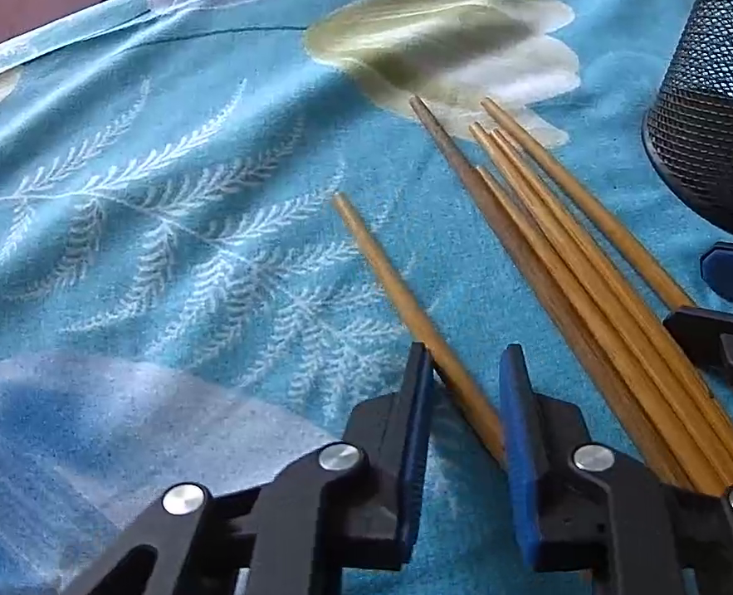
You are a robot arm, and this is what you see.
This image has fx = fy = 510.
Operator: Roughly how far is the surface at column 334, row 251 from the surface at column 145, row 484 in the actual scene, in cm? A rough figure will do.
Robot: 9
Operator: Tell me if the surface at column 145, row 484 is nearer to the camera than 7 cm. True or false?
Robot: False.
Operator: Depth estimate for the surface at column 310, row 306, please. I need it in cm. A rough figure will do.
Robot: 14
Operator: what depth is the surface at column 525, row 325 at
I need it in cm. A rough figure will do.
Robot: 14
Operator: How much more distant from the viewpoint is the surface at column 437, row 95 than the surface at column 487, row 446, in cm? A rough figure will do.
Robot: 6
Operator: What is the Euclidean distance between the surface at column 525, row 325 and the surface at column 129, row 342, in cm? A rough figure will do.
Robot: 12
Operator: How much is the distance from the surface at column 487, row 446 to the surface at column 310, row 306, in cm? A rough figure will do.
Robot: 6
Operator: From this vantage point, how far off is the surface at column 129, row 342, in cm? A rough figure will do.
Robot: 14
